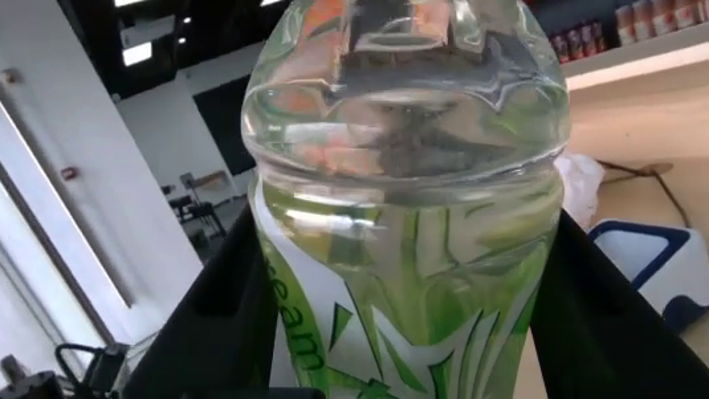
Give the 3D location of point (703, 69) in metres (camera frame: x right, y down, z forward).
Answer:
(0.467, -0.174, 0.563)

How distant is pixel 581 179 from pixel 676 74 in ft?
0.72

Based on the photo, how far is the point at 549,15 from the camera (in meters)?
2.26

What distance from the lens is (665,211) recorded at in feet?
1.71

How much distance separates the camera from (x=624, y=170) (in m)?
0.68

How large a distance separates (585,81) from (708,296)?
357 mm

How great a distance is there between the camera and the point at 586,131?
2.494 ft

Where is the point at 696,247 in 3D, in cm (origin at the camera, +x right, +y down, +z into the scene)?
(27.9, 3.9, 34.3)

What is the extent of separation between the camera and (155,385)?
66 mm

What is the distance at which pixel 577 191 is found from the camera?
0.55 meters

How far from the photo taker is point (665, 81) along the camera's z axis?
2.002 ft

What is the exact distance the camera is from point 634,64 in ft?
1.82

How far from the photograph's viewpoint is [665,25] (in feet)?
5.82

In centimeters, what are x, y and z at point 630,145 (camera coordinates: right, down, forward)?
(45.5, -9.0, 69.8)
